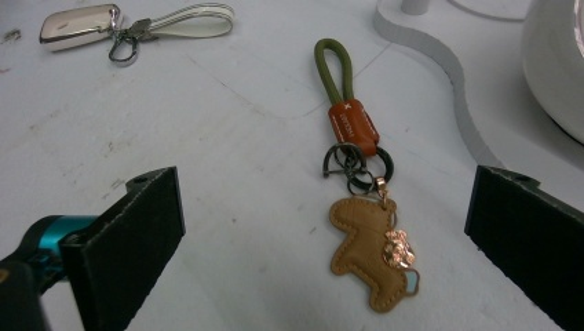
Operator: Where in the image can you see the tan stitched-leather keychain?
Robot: (369, 251)
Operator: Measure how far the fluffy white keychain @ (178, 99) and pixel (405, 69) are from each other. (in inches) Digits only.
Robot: can't see any fluffy white keychain
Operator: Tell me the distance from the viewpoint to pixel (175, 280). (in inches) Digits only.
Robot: 6.0
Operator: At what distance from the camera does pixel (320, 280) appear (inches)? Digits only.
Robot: 5.8
